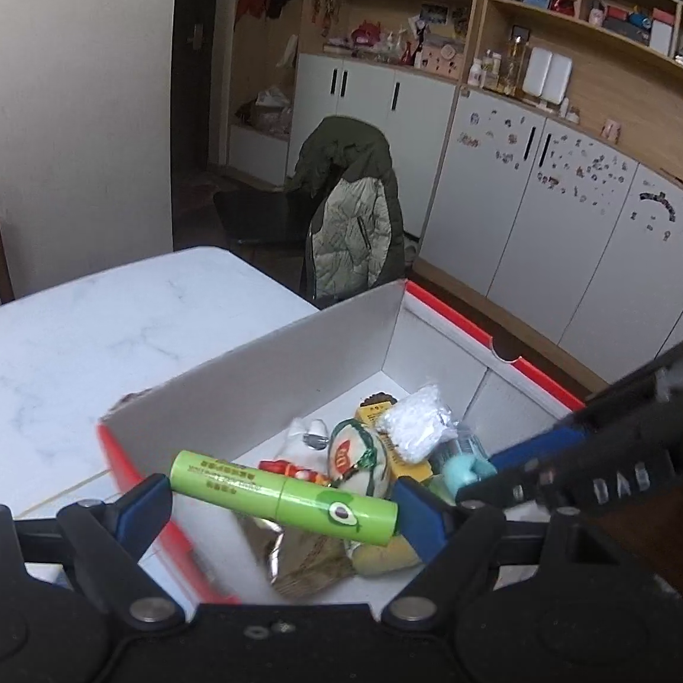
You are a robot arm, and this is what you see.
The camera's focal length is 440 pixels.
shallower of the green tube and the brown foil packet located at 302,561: green tube
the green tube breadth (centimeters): 1.6
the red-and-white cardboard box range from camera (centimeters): 41.0
